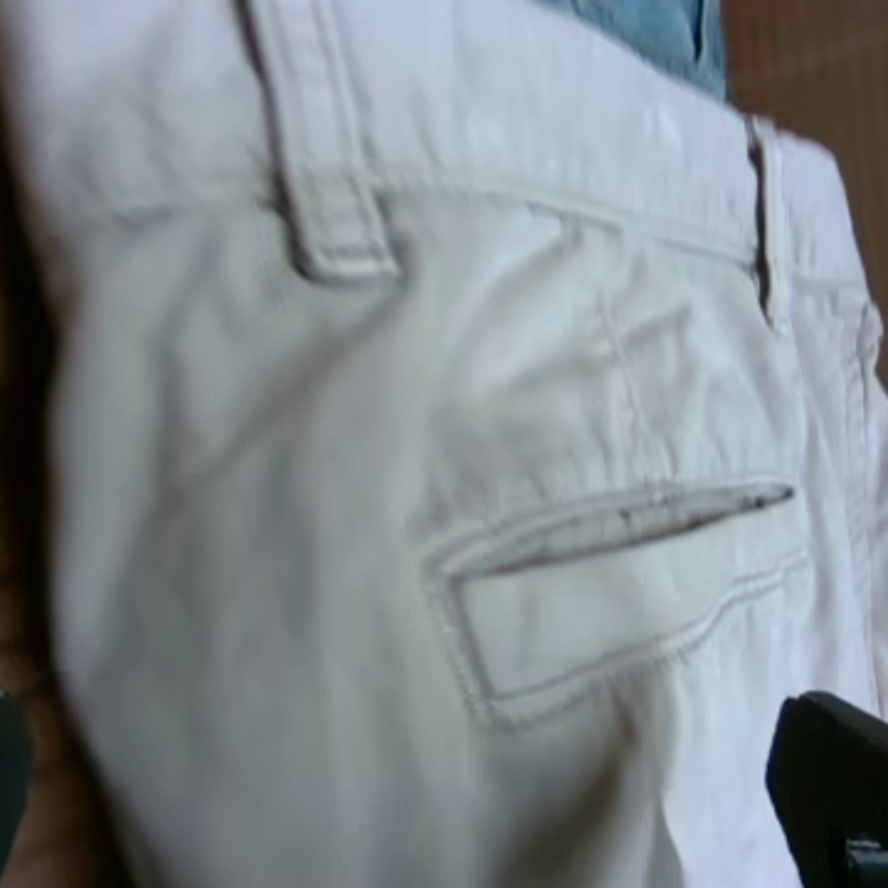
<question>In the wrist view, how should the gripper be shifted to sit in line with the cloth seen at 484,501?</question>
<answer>Right by 1.2 centimeters / up by 1.7 centimeters</answer>
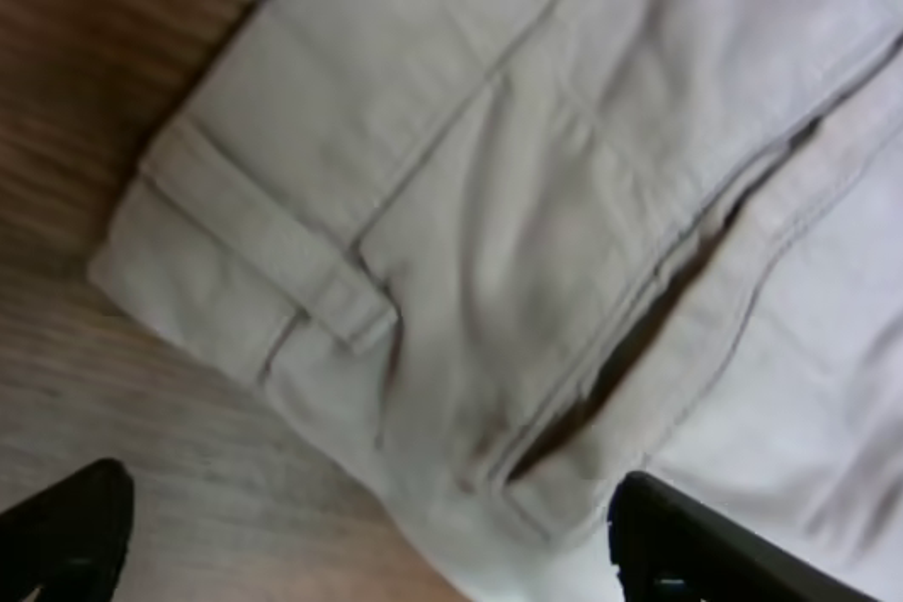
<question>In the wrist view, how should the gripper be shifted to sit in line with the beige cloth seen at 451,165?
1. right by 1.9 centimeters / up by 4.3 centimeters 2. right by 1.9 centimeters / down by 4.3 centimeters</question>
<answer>1</answer>
